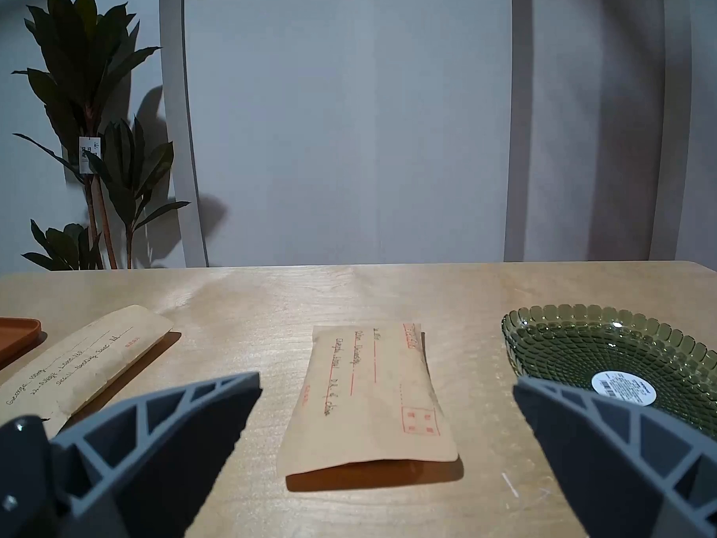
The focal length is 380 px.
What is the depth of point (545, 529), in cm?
16.3
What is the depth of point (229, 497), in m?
0.18
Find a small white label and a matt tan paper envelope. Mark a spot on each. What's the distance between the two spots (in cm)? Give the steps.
Small white label: pixel (629, 387), depth ≈ 25.8 cm
Matt tan paper envelope: pixel (366, 404), depth ≈ 22.3 cm
Difference across the image ≈ 18.6 cm
Depth difference = 25.8 - 22.3 = 3.5 cm
Straight-line distance = √(difference across the image² + depth difference²) = √(18.6² + 3.5²) = 18.9 cm
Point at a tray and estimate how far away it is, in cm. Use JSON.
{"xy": [566, 344], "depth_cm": 31.8}
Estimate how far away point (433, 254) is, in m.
1.53
